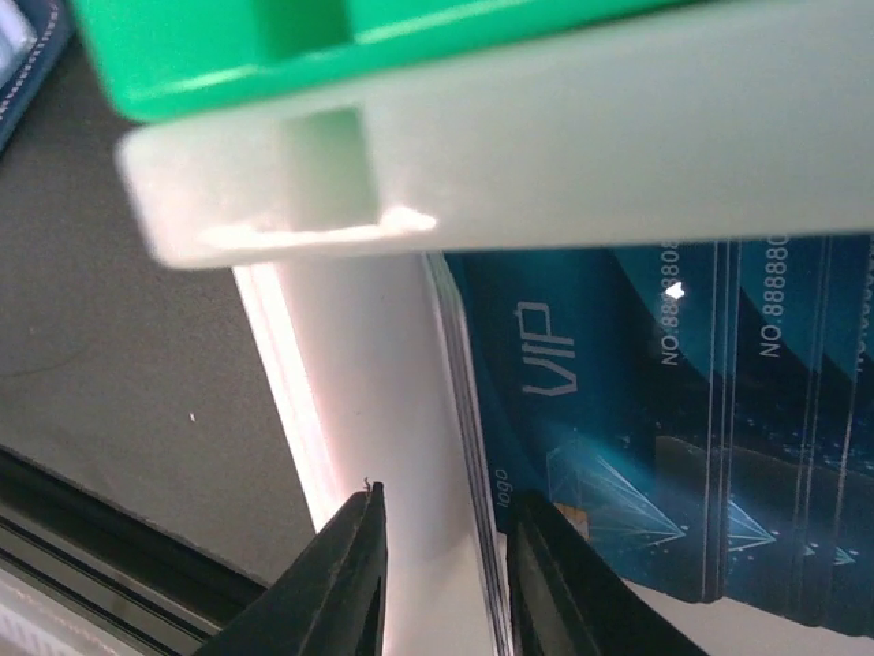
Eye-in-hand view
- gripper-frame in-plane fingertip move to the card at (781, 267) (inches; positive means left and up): [-2.0, 1.8]
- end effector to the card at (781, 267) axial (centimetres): 0.5
